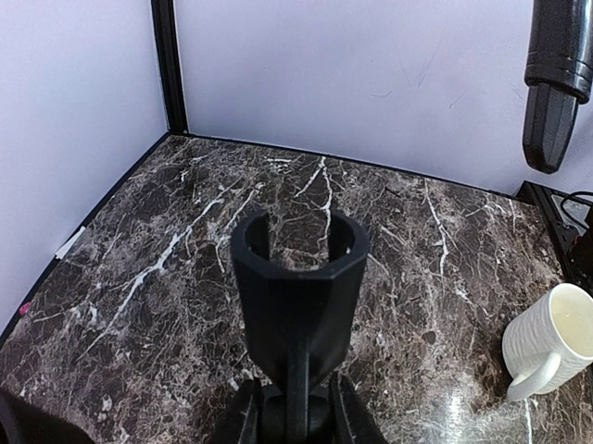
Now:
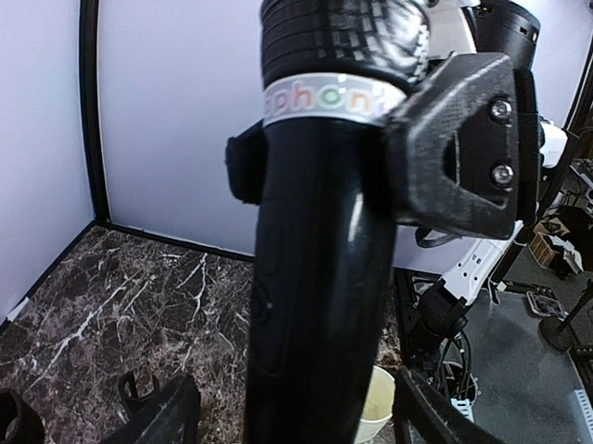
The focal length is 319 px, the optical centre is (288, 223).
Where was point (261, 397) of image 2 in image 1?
on the gripper
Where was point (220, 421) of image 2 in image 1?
[386, 379]
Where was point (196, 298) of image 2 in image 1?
[325, 208]
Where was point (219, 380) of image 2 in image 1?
[377, 318]
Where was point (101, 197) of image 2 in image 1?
[177, 102]
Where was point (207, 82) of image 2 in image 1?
out of view
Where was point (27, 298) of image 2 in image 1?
[83, 227]
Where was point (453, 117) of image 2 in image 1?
moved
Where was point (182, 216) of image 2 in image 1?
[286, 117]
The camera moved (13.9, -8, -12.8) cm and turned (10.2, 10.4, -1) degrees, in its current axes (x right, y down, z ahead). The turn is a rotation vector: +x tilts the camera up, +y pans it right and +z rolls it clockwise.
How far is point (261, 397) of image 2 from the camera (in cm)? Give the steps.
Same point in image 1: it moves with the camera, so can't triangulate
Depth by eye ≈ 7.0 cm
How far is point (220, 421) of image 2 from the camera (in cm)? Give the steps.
Same point in image 1: (386, 379)
Lens distortion: too large to triangulate
Depth by eye ≈ 37.8 cm
